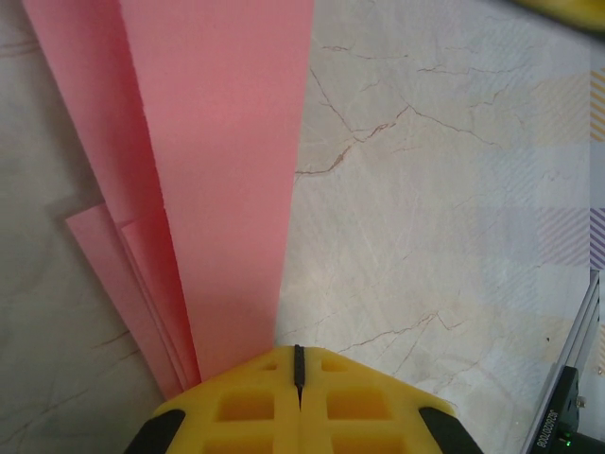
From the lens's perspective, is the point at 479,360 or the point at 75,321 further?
the point at 479,360

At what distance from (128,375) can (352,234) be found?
72 millimetres

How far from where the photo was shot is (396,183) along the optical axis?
0.432 feet

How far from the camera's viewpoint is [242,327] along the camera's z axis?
8.0cm

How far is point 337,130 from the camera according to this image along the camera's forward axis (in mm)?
108

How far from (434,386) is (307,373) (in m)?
0.11

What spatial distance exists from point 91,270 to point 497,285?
0.21m

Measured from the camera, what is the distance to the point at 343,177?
0.11 m

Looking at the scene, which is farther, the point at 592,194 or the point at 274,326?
the point at 592,194

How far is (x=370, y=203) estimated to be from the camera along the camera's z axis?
0.12 meters

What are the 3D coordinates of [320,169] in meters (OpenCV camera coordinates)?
(0.007, -0.016, 0.104)

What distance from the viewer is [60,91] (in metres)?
0.06

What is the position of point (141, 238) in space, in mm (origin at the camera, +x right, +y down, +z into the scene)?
(-27, 2, 65)

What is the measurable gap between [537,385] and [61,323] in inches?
13.51

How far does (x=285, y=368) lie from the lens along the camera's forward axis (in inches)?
3.05

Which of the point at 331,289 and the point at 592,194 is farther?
the point at 592,194

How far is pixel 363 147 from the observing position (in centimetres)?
11.7

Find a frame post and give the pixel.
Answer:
[577,369]
